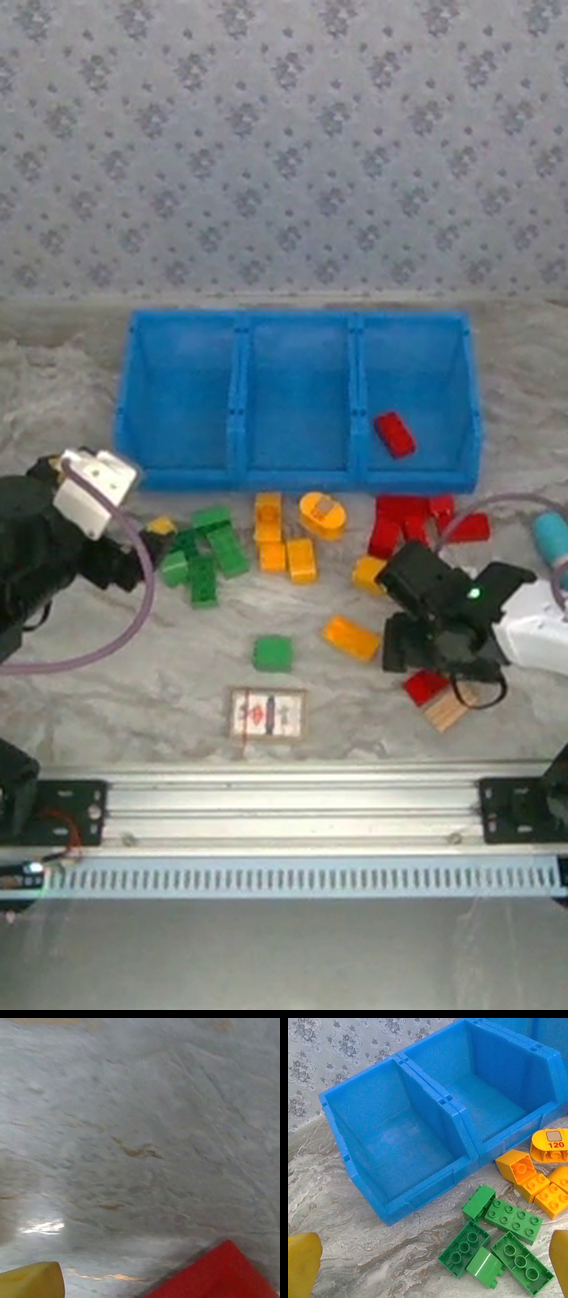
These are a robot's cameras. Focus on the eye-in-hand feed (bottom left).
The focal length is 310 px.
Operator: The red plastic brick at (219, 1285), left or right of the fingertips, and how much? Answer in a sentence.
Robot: Measured sideways from the fingers, the position of the red plastic brick at (219, 1285) is 0.4 in to the right.
